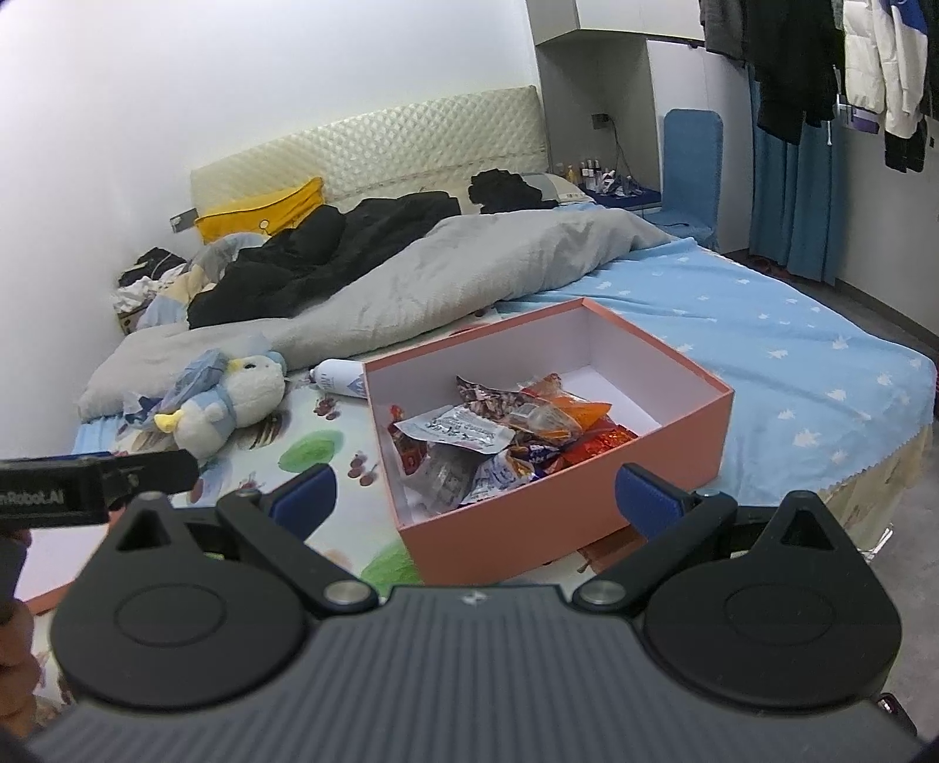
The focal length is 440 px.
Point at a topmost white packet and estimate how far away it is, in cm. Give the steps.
Position in the image: (458, 432)
Endpoints: (413, 417), (513, 439)
Size in pixels = √((513 - 413)² + (439 - 417)²) = 102 px
Real size ≈ 12.3 cm
Depth = focal length · real size / size in pixels = 440 · 12.3 / 102 = 53.1 cm
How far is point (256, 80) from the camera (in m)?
1.60
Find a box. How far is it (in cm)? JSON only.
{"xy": [564, 505], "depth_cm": 35.1}
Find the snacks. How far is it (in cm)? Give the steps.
Position in the image: (499, 435)
Endpoints: (413, 417), (513, 438)
Size in pixels = √((513 - 413)² + (438 - 417)²) = 102 px
Real size ≈ 12.3 cm
Depth = focal length · real size / size in pixels = 440 · 12.3 / 102 = 53.1 cm
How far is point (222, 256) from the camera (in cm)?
143.3
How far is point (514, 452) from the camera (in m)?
0.45
